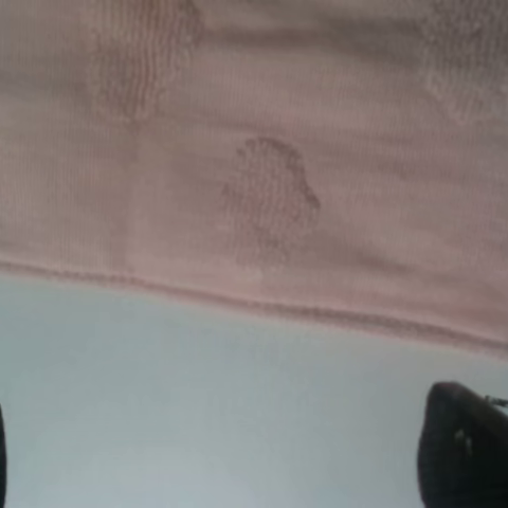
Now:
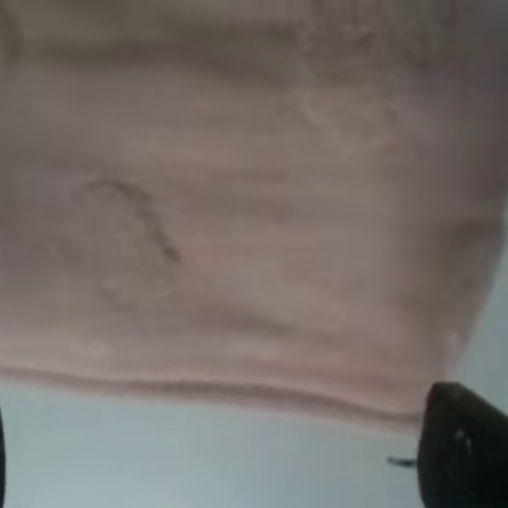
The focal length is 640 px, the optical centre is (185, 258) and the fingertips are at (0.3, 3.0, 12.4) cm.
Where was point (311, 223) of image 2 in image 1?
[429, 181]
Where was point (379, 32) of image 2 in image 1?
[488, 28]
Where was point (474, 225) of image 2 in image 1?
out of view
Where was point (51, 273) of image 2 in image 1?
[213, 212]
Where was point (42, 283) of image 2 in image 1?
[206, 219]
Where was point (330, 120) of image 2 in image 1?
[449, 95]
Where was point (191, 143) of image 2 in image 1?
[334, 111]
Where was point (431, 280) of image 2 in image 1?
out of view
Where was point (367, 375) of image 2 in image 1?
[476, 310]
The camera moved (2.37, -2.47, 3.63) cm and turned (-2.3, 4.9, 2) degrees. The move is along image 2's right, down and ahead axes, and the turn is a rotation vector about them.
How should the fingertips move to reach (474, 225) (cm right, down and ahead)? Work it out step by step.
Same point in image 1: out of view, so can't triangulate
Depth ≈ 15.3 cm
Right of the camera = (x - centre x) × depth / focal length = (474 - 185) × 15.3 / 640 = 6.9 cm
Down from the camera = (y - centre y) × depth / focal length = (225 - 258) × 15.3 / 640 = -0.8 cm
Offset = (right, down, depth) - fingertips = (6.9, -0.8, 15.3) - (0.3, 3.0, 12.4) = (6.6, -3.8, 2.9) cm
Between the fingers? no
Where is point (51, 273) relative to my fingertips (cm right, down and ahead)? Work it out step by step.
Same point in image 1: (213, 212)
Lens distortion: small
With the camera's turn undone = (213, 212) rotated by (2.3, -4.9, -2) degrees = (156, 186)
Disparity in x = 156 - 51 = 105 px
Pixels from centre = 156 - 185 = -29 px
Depth = (focal length × move right - pixels from centre × move ahead) / disparity = (640 × 2.37 - (-29) × 3.63) / 105 = (1516.8 - (-105.27)) / 105 = 1622.07 / 105 = 15.4 cm
Right of the camera = (x - centre x) × depth / focal length = (51 - 185) × 15.4 / 640 = -3.2 cm
Down from the camera = (y - centre y) × depth / focal length = (273 - 258) × 15.4 / 640 = 0.4 cm
Offset = (right, down, depth) - fingertips = (-3.2, 0.4, 15.4) - (0.3, 3.0, 12.4) = (-3.5, -2.6, 3.0) cm
Between the fingers? no
